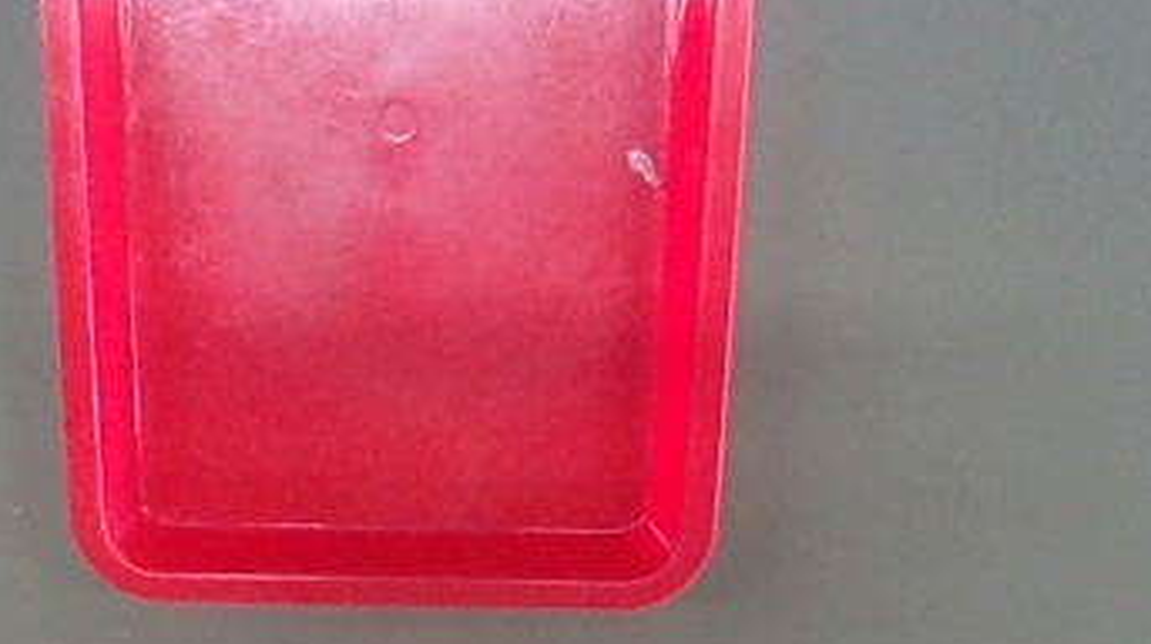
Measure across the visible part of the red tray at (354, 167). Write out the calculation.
Real span ~ 26.5 cm
Endpoints: (52, 167), (739, 167)
Span in pixels = 739 - 52 = 687 px
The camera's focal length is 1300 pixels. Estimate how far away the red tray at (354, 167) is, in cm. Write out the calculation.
Depth = focal length * real span / span in pixels = 1300 * 26.5 / 687 = 50.1 cm
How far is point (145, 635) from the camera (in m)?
0.578
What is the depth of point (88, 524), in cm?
53.8
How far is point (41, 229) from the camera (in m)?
0.535
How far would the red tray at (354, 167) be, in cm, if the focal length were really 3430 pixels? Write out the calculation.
Depth = focal length * real span / span in pixels = 3430 * 26.5 / 687 = 132.3 cm
